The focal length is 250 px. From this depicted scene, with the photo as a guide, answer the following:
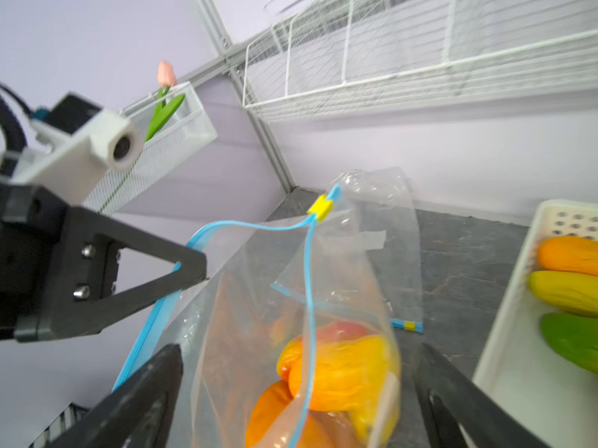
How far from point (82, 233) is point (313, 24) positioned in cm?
48.1

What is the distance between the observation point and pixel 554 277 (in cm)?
31.7

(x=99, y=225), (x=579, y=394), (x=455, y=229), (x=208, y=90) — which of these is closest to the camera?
(x=99, y=225)

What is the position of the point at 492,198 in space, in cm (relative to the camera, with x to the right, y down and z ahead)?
(34.5, -4.3, 45.6)

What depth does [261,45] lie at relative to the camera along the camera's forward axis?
0.543 metres

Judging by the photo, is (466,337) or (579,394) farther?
(466,337)

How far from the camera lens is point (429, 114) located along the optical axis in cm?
43.6

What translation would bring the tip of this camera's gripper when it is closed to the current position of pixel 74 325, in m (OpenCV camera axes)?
(-0.108, -0.003, 0.024)

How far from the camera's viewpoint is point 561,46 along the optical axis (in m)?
0.183

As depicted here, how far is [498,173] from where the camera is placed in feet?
1.396

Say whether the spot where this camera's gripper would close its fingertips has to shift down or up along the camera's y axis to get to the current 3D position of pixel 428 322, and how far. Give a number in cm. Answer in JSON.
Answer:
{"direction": "down", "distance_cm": 8.6}

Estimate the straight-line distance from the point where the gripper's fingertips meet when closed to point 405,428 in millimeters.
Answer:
302

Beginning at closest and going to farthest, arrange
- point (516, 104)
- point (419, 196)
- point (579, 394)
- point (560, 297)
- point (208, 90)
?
point (579, 394) < point (560, 297) < point (516, 104) < point (419, 196) < point (208, 90)

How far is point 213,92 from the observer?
2.026ft

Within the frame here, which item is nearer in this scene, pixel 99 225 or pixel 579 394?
pixel 99 225

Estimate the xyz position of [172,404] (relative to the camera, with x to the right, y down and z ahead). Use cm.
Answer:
(-4.6, 6.2, 9.2)

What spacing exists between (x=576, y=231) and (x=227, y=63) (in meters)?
0.707

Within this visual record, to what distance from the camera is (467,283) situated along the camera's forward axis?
0.394 meters

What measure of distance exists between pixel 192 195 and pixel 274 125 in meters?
0.289

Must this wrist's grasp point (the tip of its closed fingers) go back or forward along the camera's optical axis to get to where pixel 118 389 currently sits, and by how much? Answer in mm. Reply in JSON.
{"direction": "back", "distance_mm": 26}

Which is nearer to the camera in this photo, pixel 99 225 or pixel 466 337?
pixel 99 225

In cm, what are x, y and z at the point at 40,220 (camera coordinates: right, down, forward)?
(-12.4, -0.1, 11.8)

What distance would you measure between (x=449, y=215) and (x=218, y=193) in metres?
0.539

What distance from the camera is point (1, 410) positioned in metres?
0.453

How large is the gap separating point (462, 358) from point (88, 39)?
0.775 meters

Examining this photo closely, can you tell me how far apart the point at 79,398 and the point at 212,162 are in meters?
0.565

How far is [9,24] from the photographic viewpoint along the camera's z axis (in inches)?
15.05
